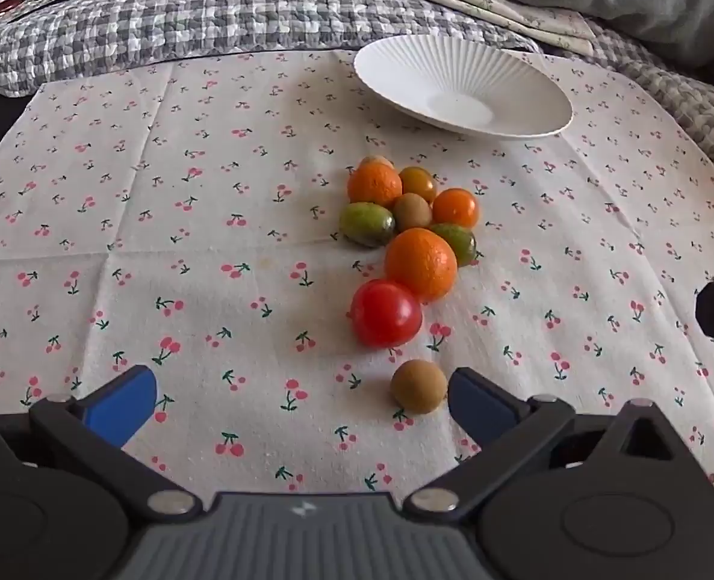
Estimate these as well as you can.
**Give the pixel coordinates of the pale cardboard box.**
I don't see a pale cardboard box.

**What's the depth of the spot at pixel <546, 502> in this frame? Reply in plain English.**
6.0cm from the camera.

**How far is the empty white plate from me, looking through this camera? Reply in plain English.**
The camera is 43.7cm from the empty white plate.

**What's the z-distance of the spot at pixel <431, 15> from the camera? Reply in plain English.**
50.3cm.

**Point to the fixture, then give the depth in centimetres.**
The camera can't see the fixture from here.

